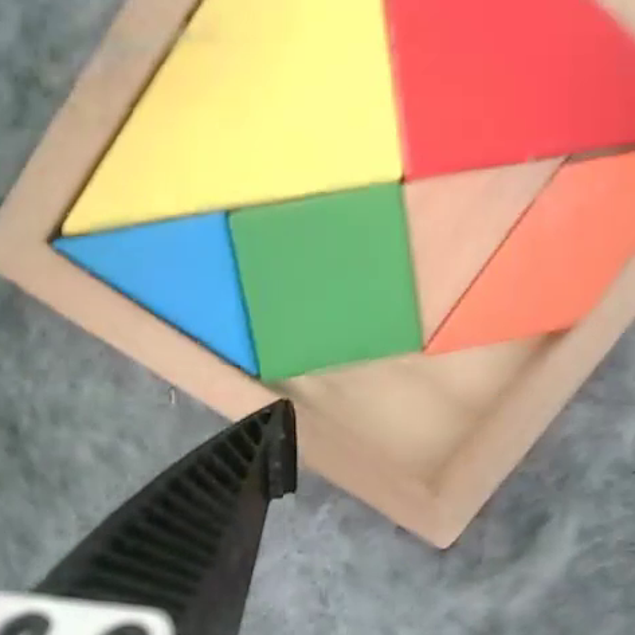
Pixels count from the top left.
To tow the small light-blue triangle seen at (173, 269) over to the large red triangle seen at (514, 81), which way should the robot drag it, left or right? right
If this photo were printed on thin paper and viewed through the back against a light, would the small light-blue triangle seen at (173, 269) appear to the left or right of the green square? right
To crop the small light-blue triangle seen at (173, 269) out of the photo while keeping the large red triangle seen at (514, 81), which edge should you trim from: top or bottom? bottom
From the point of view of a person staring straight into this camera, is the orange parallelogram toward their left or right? left
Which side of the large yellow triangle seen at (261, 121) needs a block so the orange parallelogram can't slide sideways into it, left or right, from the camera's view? right
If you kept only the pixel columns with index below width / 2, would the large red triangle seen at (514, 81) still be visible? no
